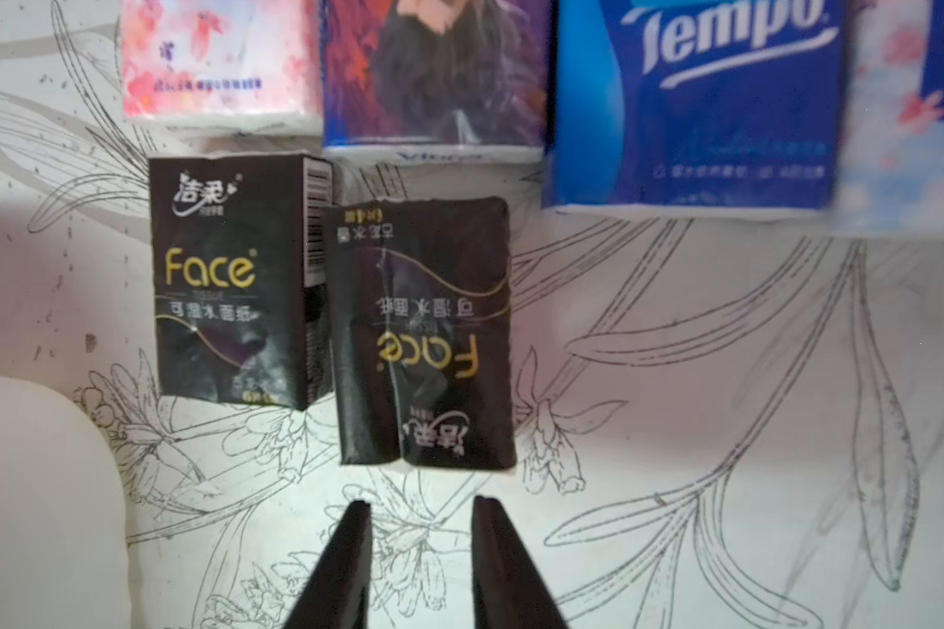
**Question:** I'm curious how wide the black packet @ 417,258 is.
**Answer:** approximately 4.3 cm

